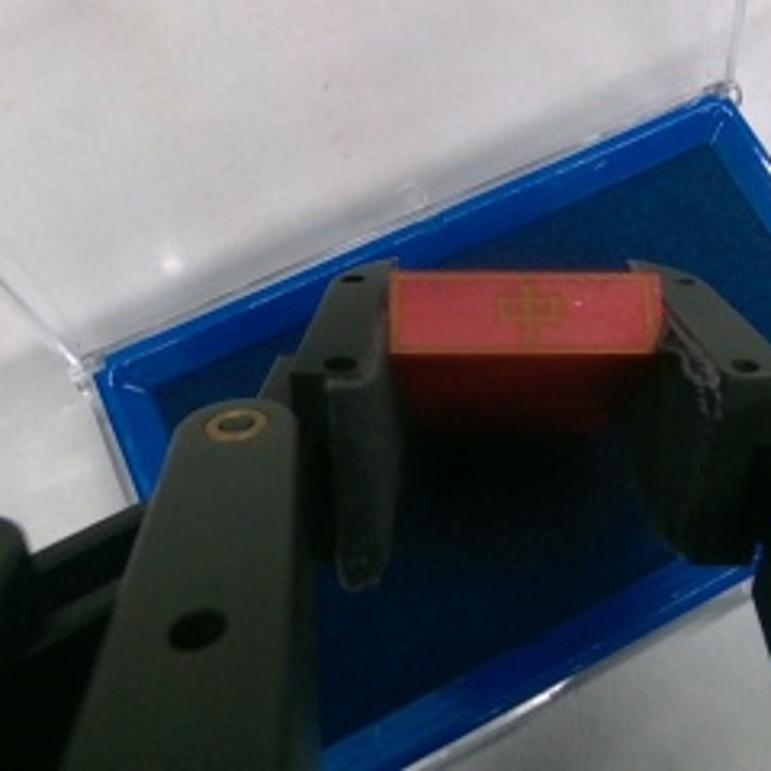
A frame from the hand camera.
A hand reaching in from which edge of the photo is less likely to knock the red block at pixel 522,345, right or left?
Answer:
Left
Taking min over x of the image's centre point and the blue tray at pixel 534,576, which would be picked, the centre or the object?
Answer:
The centre
